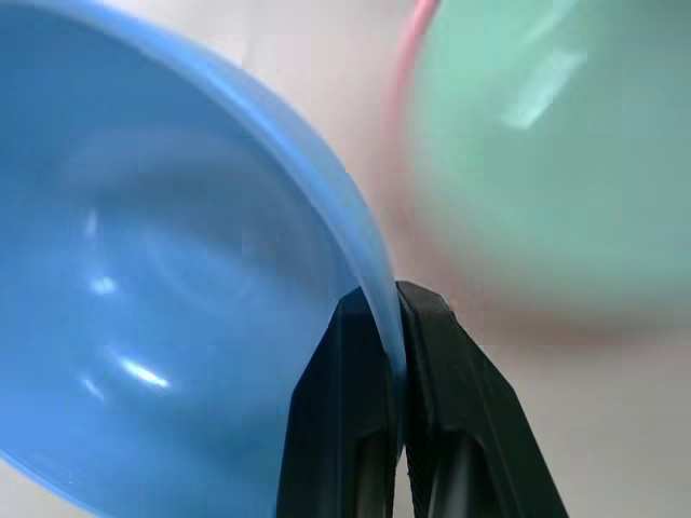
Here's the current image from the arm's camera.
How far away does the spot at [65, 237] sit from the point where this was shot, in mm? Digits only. 139
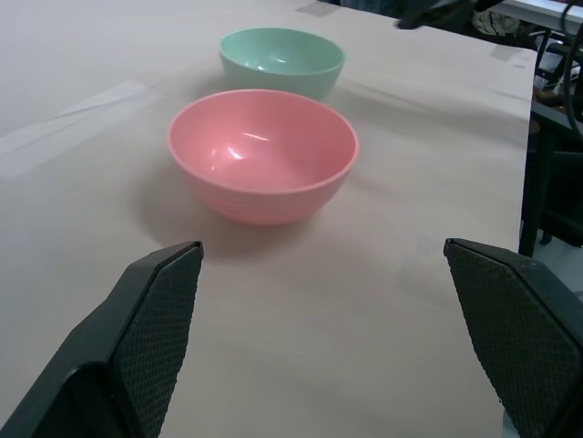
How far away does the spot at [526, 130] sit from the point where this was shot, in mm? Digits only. 432
